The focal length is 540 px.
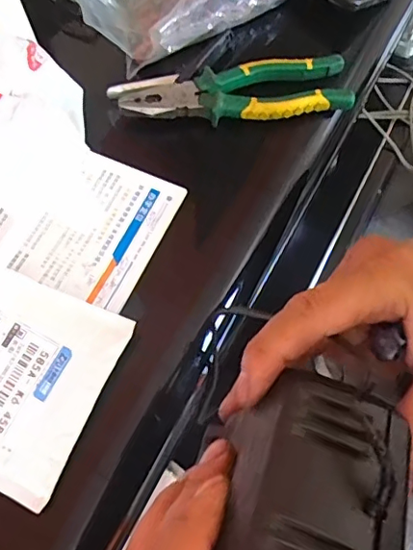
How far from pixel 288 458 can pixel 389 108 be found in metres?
0.765

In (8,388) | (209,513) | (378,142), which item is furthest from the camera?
(378,142)

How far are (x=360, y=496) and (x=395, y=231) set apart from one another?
2.398ft

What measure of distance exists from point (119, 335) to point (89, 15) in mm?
270

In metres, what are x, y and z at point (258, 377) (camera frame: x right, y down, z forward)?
(0.021, 0.040, 0.218)

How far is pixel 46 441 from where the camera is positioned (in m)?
0.349

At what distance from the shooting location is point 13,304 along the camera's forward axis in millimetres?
376

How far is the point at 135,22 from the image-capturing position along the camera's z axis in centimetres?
47.4

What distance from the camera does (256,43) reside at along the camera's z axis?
0.521 metres

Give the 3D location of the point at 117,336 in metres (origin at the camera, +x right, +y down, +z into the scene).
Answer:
(-0.060, 0.041, 0.369)

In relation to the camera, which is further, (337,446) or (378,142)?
(378,142)

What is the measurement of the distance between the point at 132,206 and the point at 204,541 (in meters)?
0.283

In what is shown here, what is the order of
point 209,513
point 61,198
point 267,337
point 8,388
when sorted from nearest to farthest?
point 209,513
point 267,337
point 8,388
point 61,198

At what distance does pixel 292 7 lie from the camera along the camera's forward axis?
0.520 metres

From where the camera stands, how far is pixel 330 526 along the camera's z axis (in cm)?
18.2

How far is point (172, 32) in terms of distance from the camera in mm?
437

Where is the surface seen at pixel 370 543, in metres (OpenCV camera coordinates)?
(0.053, 0.087, 0.182)

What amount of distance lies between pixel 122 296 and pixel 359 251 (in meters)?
0.203

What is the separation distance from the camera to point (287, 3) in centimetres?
51.2

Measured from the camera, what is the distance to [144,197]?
425mm

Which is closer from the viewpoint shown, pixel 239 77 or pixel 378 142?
pixel 239 77

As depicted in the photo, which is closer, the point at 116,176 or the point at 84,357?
the point at 84,357
